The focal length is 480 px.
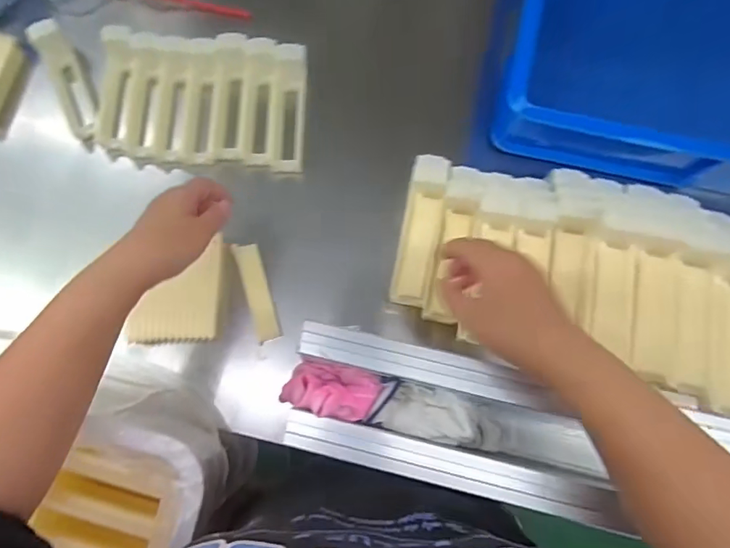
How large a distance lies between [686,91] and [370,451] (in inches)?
30.44

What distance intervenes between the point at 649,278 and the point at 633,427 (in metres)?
0.20

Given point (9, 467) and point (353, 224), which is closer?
point (9, 467)

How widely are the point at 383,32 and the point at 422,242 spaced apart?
6.177ft

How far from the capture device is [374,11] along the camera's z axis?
6.797ft

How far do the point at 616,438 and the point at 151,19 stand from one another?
73.6 cm

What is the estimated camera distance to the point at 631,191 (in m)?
0.54

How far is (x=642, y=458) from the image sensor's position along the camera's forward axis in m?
0.32

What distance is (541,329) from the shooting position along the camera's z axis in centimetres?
34.0

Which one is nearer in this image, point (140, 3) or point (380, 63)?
point (140, 3)

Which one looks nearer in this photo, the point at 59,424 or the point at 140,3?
the point at 59,424

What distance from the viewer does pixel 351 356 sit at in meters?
0.41

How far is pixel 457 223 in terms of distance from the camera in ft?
1.70

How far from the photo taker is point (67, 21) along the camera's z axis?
61.0cm

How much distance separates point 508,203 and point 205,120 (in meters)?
0.37

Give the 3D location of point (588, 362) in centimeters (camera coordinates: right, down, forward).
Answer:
(14.3, 5.7, 33.2)

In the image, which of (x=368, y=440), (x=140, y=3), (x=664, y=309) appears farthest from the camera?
(x=140, y=3)

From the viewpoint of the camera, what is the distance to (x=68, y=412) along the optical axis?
0.30m

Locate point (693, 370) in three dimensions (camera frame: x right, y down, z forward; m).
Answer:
(0.286, 0.085, 0.460)

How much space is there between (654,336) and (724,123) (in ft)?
1.72

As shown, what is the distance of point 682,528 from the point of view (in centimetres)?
30.8

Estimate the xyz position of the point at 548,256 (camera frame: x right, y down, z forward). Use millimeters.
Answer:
(178, -17, 500)

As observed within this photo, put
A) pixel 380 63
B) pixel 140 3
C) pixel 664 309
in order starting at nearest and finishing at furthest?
pixel 664 309, pixel 140 3, pixel 380 63
